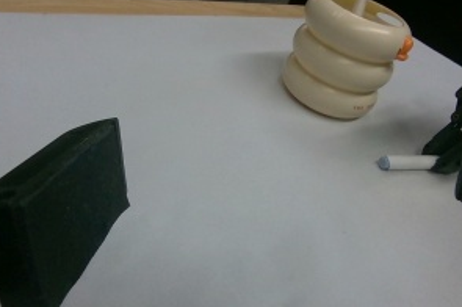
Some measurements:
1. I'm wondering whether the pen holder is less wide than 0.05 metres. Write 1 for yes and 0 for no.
0
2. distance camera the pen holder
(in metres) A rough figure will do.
0.29 metres
